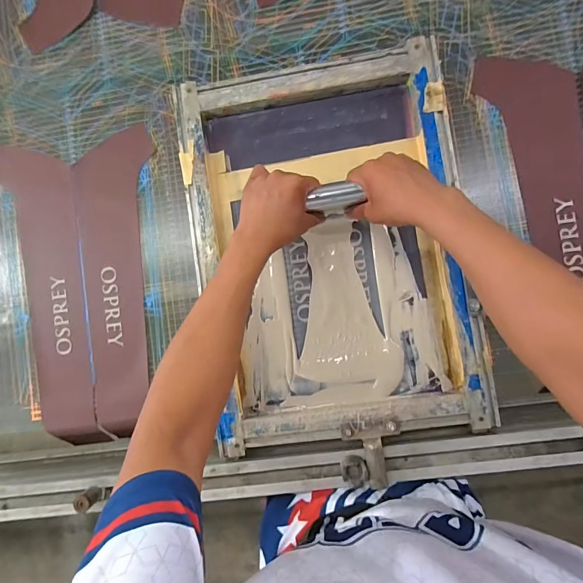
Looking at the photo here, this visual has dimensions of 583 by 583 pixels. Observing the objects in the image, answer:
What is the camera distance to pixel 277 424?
504 millimetres

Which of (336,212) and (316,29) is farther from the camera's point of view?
(316,29)

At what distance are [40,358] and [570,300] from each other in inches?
26.71

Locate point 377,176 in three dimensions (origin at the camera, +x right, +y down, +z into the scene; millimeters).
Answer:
(93, -125, 387)

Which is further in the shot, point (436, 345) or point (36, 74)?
point (36, 74)

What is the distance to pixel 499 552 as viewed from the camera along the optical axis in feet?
0.868

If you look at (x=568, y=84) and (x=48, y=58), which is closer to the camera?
(x=568, y=84)

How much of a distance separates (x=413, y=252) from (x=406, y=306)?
0.080m

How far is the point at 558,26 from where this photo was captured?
1.724 ft

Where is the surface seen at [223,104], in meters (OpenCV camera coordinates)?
(-0.102, -0.278, 0.532)

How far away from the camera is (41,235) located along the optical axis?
1.847 ft

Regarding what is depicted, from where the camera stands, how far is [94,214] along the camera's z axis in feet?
1.826

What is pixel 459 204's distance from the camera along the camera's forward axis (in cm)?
34.3

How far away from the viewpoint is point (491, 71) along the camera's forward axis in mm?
526

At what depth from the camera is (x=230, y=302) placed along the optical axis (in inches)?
13.96

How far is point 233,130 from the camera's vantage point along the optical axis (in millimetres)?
549

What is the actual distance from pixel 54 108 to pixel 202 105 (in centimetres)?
24.9

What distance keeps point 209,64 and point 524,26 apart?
1.560 ft

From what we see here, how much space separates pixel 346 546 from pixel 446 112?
1.758 feet

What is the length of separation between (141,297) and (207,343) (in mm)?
270

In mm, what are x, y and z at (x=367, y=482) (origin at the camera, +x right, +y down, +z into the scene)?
(101, 255, 476)
